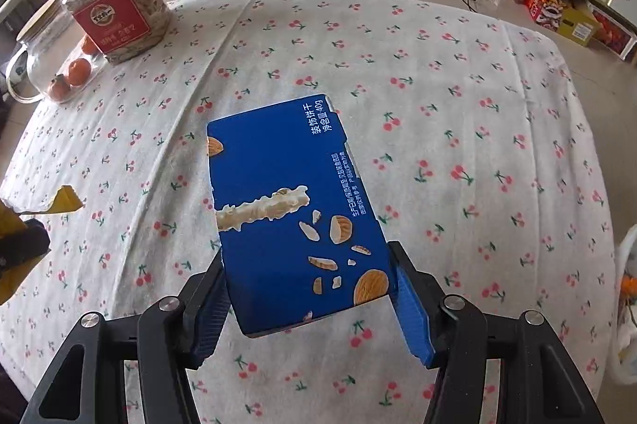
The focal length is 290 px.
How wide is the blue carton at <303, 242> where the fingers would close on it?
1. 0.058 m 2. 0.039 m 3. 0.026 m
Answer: 1
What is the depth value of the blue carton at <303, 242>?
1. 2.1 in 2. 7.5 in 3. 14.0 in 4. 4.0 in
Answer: 4
